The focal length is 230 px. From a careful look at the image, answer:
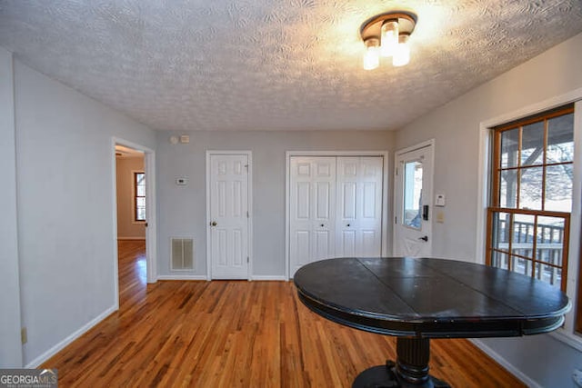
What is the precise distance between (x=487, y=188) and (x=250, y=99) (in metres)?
2.35

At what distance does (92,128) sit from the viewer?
7.63 feet

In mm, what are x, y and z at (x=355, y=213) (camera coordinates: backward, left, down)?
(-3562, -1007, 314)

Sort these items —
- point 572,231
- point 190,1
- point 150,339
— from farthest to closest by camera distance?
1. point 150,339
2. point 572,231
3. point 190,1

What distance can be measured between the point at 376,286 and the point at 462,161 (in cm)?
174

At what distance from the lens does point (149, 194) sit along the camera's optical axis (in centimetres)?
342

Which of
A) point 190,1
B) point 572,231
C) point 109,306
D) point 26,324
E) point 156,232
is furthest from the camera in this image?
point 156,232

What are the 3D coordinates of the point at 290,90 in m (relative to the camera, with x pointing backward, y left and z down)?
(-2.09, 0.00, -0.96)

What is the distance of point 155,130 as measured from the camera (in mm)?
3471

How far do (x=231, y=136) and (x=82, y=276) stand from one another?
241 centimetres

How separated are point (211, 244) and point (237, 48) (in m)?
2.87

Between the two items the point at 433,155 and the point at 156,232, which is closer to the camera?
the point at 433,155

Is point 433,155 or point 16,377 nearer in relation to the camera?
point 16,377

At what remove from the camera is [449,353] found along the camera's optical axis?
6.57ft

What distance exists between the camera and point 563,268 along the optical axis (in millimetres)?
1464

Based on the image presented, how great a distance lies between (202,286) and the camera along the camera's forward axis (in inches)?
132

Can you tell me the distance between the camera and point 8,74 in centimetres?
153

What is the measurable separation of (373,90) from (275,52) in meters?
1.04

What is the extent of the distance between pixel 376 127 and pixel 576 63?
205 centimetres

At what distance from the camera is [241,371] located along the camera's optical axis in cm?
178

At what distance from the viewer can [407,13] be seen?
45.9 inches

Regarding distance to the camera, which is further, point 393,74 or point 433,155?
point 433,155

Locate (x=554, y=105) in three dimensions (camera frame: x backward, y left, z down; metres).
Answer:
(-1.46, -1.70, -0.57)
